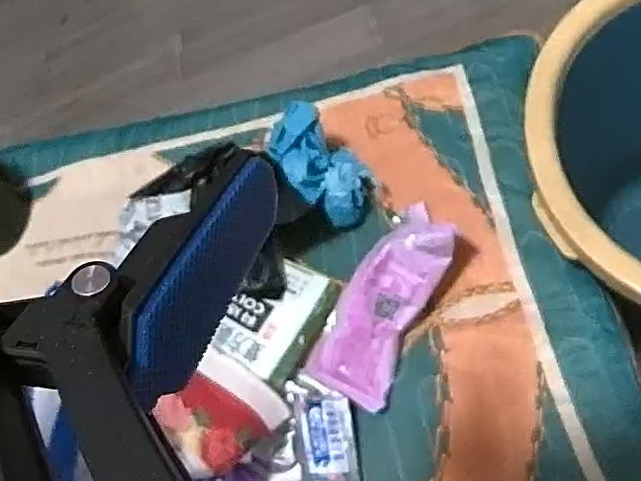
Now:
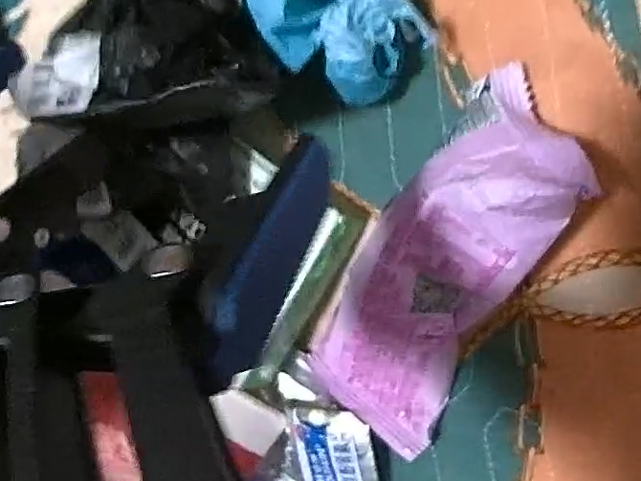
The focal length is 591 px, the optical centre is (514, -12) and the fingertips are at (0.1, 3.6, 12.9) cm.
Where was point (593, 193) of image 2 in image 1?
[461, 255]
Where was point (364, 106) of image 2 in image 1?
[342, 228]
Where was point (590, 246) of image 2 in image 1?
[464, 285]
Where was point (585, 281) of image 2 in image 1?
[464, 304]
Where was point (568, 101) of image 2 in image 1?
[448, 218]
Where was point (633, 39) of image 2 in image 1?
[479, 188]
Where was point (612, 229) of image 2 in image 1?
[475, 275]
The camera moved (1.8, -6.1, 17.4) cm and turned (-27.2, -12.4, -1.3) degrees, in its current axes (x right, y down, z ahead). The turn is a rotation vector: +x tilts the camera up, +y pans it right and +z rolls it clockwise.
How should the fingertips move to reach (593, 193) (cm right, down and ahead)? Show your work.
Match in image 1: (461, 255)
Lens distortion: too large to triangulate
Depth by eye ≈ 12.9 cm
Right of the camera ≈ 1.8 cm
Down from the camera ≈ 4.7 cm
Offset = (right, down, depth) − fingertips = (1.8, 4.7, 12.9) − (0.1, 3.6, 12.9) = (1.7, 1.1, 0.0) cm
Between the fingers? maybe
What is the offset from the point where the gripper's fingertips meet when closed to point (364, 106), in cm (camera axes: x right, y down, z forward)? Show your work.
Match in image 1: (342, 228)
Lens distortion: too large to triangulate
Depth by eye ≈ 18.9 cm
Right of the camera ≈ -5.0 cm
Down from the camera ≈ 3.9 cm
Offset = (right, down, depth) − fingertips = (-5.0, 3.9, 18.9) − (0.1, 3.6, 12.9) = (-5.1, 0.3, 6.0) cm
Between the fingers? no
